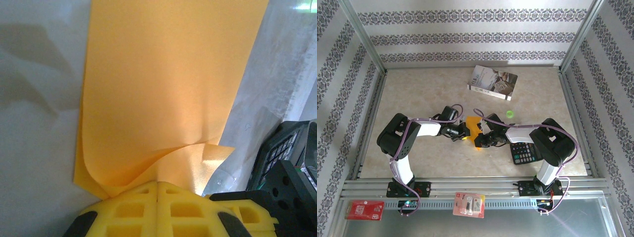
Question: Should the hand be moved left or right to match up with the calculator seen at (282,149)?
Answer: right

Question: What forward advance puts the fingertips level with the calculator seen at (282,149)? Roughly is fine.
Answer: 16 centimetres

